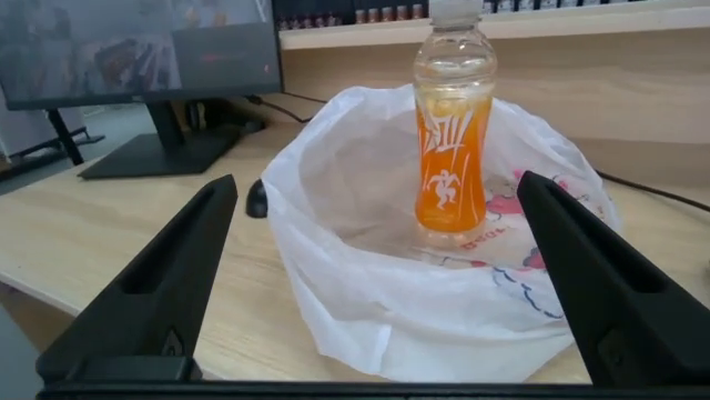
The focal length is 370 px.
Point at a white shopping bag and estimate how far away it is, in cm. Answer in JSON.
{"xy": [377, 301], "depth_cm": 24.8}
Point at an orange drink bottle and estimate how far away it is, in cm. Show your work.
Location: (453, 131)
Endpoints: (417, 125), (487, 125)
Apparent size = 487 - 417 = 70 px
Real size ≈ 5.8 cm
Distance = focal length * real size / apparent size = 370 * 5.8 / 70 = 30.7 cm
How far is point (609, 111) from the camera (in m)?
0.510
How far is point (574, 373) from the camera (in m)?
0.232
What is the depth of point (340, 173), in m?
0.362
